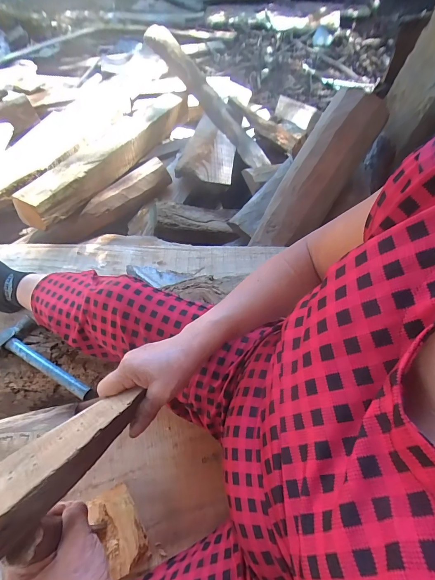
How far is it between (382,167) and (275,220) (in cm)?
46.6

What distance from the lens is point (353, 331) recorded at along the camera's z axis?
8.32 inches

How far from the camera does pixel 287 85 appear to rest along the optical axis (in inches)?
92.39

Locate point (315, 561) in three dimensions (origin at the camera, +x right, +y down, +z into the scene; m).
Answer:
(0.058, 0.162, 0.184)

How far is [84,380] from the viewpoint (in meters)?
0.579

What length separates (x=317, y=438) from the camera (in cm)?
21.1

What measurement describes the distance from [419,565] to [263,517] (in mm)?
173

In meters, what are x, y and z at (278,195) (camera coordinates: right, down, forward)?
(0.166, -0.257, 0.840)

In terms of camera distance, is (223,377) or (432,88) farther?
(432,88)

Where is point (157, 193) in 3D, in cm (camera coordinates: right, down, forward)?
(-21.8, -35.1, 112.5)

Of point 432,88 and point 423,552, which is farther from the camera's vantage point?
point 432,88

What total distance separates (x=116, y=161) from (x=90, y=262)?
486 millimetres

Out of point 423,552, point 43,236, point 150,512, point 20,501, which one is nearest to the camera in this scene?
point 423,552

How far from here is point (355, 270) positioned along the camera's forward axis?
22.4 cm

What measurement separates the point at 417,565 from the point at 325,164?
2.654ft

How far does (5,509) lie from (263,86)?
2777 mm

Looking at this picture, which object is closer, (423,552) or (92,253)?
(423,552)

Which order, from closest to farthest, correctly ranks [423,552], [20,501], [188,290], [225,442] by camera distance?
[423,552], [20,501], [225,442], [188,290]

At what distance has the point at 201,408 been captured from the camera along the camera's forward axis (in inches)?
17.81

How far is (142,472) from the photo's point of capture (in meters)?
0.503

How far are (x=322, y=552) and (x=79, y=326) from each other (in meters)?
0.455

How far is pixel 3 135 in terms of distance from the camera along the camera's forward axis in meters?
1.280

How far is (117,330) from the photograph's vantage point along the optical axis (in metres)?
0.472
